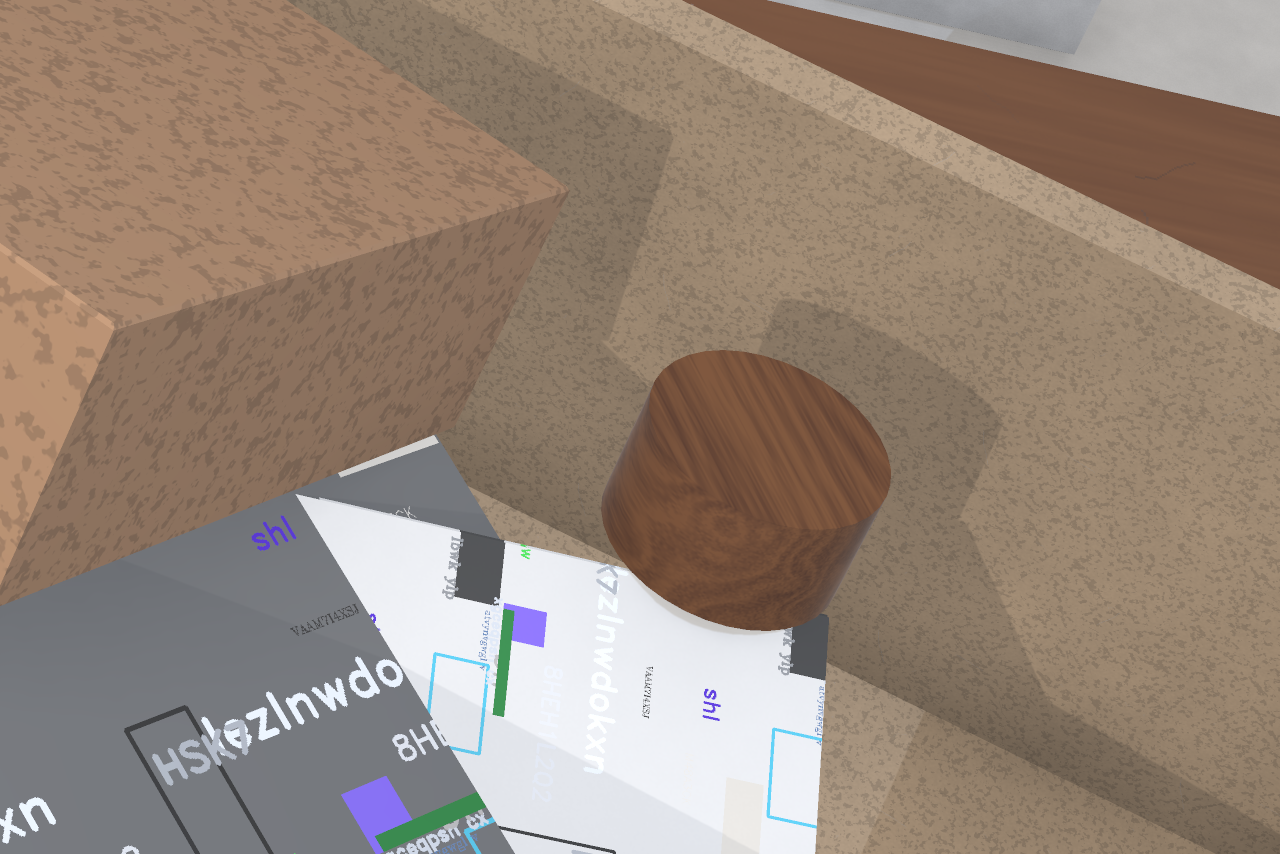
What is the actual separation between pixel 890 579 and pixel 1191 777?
0.283ft

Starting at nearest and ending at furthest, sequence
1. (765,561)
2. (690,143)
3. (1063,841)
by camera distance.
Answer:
(765,561) → (690,143) → (1063,841)

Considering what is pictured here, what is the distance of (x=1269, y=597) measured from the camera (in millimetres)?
929

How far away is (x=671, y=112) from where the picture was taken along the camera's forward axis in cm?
89.4

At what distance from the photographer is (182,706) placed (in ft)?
2.61

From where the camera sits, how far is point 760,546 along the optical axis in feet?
2.75

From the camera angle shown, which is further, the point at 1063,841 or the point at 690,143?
the point at 1063,841

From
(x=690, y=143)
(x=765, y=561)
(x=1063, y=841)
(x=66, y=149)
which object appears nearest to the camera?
(x=66, y=149)

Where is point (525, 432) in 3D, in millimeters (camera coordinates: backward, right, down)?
(-985, -27, 1)

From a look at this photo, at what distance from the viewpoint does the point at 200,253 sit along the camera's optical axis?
0.74 meters

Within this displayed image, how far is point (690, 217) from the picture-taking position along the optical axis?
914 mm

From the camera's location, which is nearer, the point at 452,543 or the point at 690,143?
the point at 452,543

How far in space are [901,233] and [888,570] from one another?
108mm

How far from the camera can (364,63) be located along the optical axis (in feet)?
2.80

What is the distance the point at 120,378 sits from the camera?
71.1 centimetres

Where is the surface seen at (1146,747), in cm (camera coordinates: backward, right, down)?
(-98.0, 11.9, 7.6)

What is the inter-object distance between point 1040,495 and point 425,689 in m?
0.17

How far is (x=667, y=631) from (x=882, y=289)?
0.10 meters

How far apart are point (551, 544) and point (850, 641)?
7.6cm

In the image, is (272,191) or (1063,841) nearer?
(272,191)

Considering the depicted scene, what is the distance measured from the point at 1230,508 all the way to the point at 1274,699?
0.06 meters

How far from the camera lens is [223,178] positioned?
2.528ft

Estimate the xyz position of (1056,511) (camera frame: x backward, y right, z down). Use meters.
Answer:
(-0.935, 0.094, 0.019)
